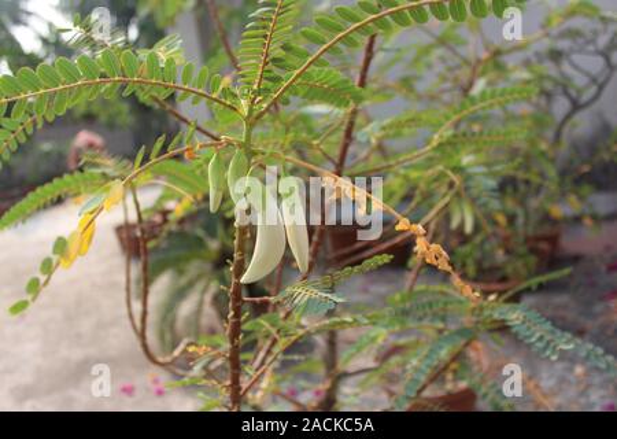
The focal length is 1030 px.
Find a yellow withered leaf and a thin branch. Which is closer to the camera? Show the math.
Yellow withered leaf: pixel (87, 232), depth ≈ 114.6 cm
Thin branch: pixel (184, 118), depth ≈ 133.9 cm
Comparison: 114.6 < 133.9
Closer to the camera: yellow withered leaf
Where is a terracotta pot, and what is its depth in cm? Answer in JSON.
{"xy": [364, 248], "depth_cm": 317.0}
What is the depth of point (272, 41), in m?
1.087
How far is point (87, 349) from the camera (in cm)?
303.4
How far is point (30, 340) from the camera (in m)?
3.132
